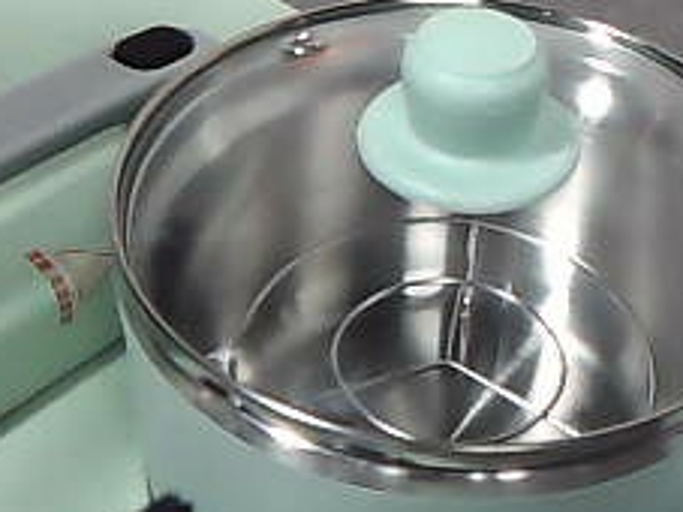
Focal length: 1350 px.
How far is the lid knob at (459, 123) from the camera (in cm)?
28.5
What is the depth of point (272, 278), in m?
0.347
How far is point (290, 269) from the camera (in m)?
0.352
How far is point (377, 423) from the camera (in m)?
0.338
